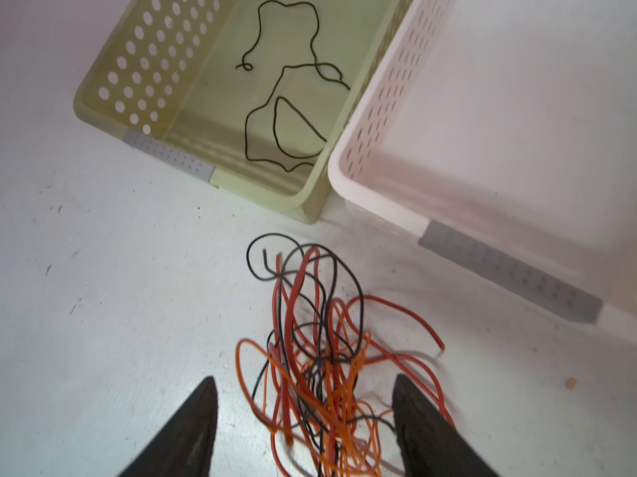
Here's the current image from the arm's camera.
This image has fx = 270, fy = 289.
Where would the white perforated plastic basket @ (516,153) land, top or bottom, once the image is given a quarter-turn clockwise? Answer: bottom
A card covers exactly one half of the image, right or left. Which half must it be if the part of the white perforated plastic basket @ (516,153) is hidden? Answer: right
